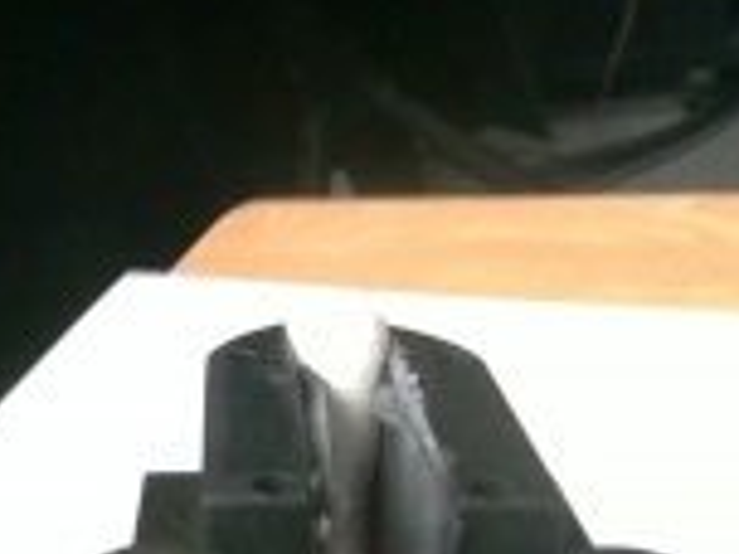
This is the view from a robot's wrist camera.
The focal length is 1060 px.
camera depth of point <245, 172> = 1.47 m
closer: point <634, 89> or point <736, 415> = point <736, 415>
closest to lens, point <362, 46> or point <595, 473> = point <595, 473>
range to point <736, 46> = 1.63 m
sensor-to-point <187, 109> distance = 1.39 m
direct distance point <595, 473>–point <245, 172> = 1.15 m
